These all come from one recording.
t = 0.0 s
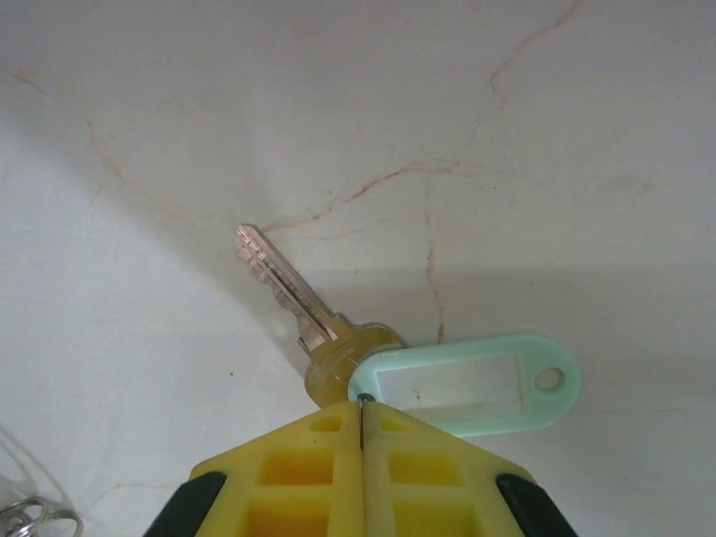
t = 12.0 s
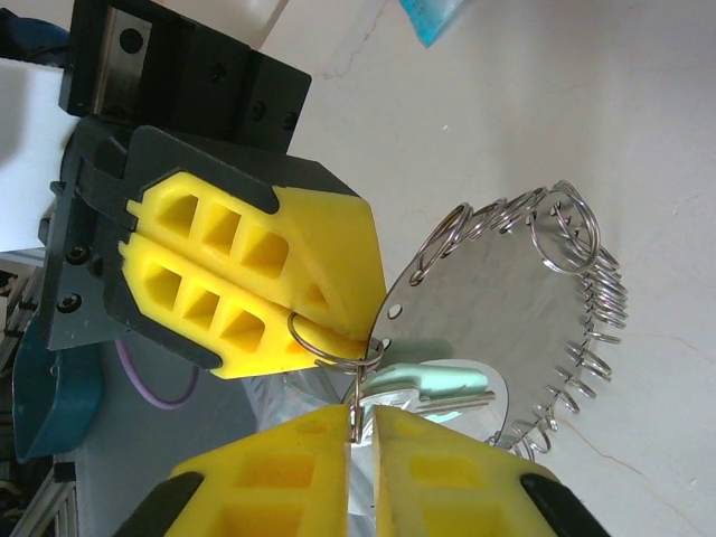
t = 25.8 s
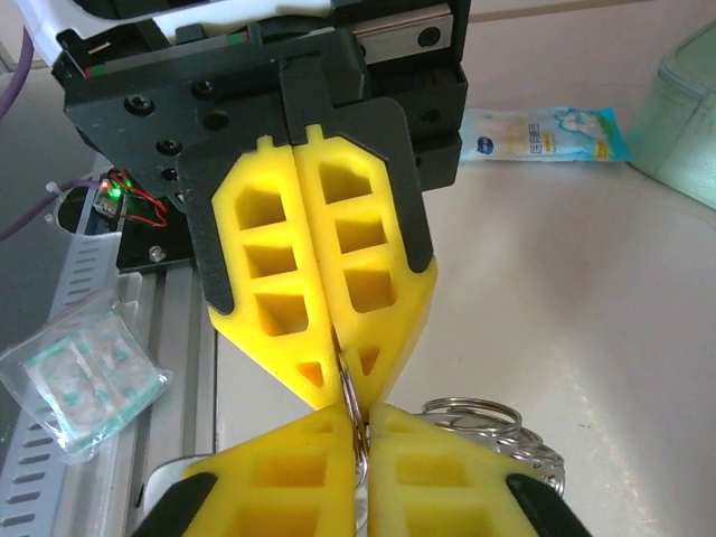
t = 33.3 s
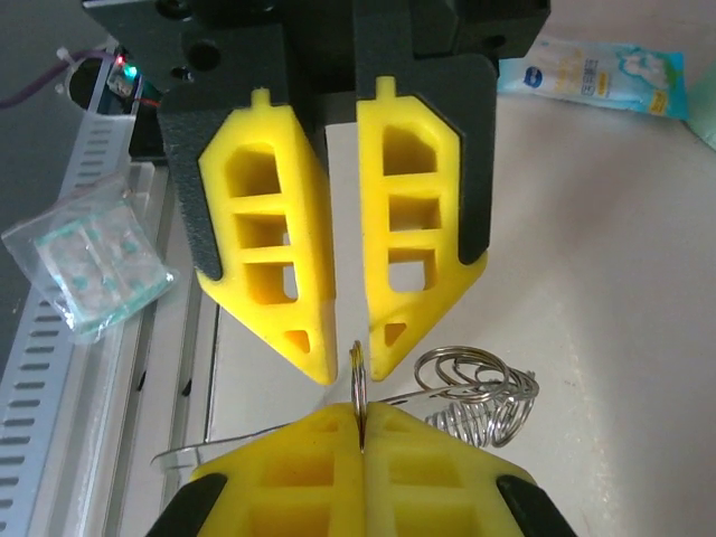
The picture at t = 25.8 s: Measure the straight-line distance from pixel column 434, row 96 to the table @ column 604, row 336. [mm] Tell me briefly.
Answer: Just about 254 millimetres.
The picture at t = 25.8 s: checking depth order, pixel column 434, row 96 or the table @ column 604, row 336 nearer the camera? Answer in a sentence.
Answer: Pixel column 434, row 96 is in front.
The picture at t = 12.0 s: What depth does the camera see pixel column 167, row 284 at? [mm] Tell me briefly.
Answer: Roughly 114 millimetres from the viewpoint.
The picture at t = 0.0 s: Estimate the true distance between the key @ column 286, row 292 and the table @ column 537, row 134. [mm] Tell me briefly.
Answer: Straight line: 60 millimetres.
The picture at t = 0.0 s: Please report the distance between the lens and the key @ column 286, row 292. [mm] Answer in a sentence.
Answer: The key @ column 286, row 292 sits about 98 millimetres away.
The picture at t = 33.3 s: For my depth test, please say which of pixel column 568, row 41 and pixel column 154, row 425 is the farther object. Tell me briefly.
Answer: Pixel column 568, row 41, I'd say.
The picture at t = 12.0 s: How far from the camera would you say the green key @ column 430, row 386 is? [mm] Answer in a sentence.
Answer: It's about 116 millimetres away.
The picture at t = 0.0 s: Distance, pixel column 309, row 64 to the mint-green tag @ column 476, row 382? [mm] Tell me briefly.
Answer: Somewhere around 74 millimetres.
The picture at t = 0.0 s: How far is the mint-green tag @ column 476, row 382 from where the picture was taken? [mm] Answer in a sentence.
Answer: It's 95 millimetres away.
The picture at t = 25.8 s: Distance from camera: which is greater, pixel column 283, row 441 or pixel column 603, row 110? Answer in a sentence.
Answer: Pixel column 603, row 110 is further away.
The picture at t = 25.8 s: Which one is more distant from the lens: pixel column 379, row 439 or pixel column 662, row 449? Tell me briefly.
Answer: Probably pixel column 662, row 449.
